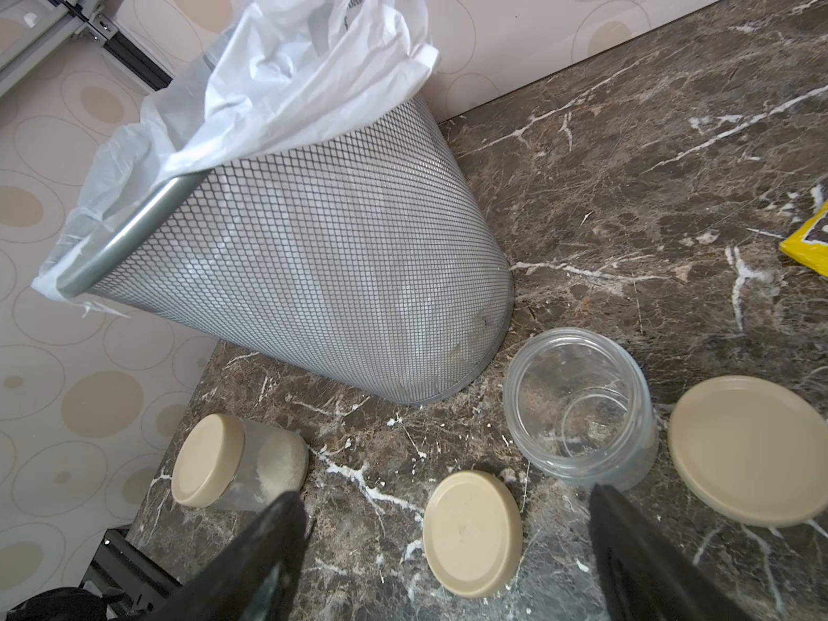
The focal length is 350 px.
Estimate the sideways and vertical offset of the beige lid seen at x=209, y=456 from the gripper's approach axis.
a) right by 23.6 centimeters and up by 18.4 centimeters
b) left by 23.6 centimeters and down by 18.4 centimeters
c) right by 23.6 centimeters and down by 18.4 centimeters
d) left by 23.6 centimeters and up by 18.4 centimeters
b) left by 23.6 centimeters and down by 18.4 centimeters
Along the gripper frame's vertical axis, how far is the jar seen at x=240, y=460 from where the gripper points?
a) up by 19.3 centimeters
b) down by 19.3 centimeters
b) down by 19.3 centimeters
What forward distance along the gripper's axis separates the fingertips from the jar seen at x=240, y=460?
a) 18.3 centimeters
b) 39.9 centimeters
a) 18.3 centimeters
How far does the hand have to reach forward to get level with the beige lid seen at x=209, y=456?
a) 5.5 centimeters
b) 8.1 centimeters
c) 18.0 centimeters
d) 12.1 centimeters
c) 18.0 centimeters
